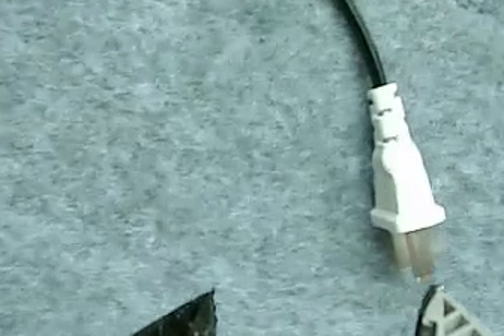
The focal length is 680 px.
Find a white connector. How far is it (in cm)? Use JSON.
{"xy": [407, 210], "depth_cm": 17.8}
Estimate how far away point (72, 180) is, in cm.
19.9
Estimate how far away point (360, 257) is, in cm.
20.3
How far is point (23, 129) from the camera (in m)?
0.195
